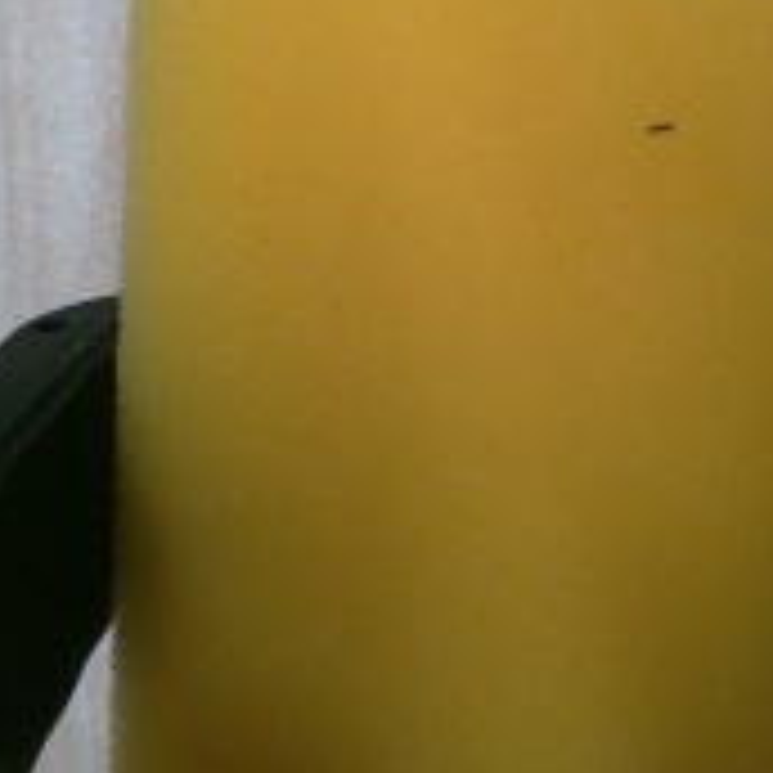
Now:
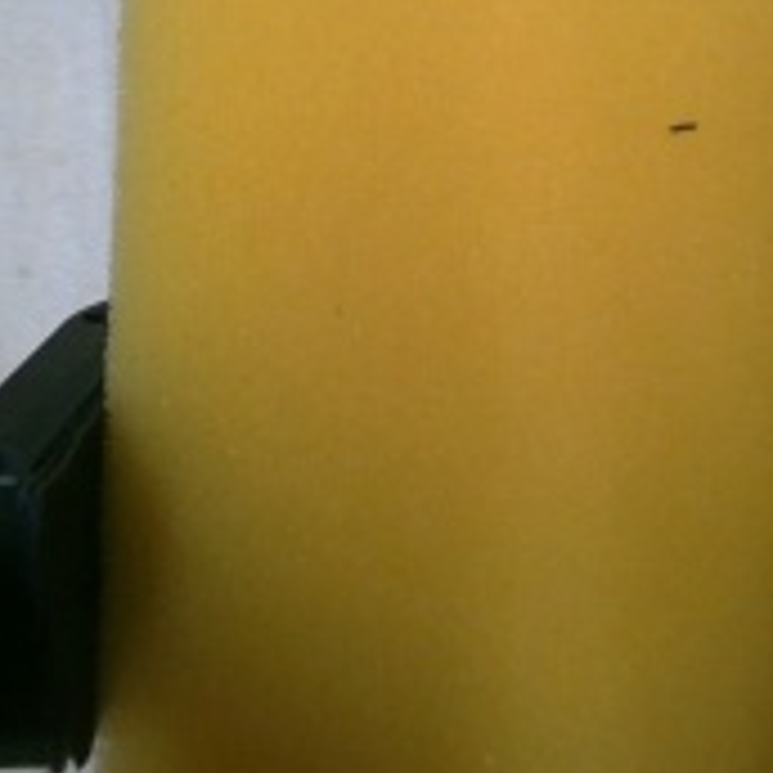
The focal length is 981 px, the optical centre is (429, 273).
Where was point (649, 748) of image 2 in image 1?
out of view
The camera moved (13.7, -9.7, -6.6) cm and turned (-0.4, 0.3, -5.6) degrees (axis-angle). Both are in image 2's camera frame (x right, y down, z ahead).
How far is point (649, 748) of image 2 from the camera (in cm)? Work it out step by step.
Match in image 1: out of view, so can't triangulate
Estimated depth ≈ 7.3 cm
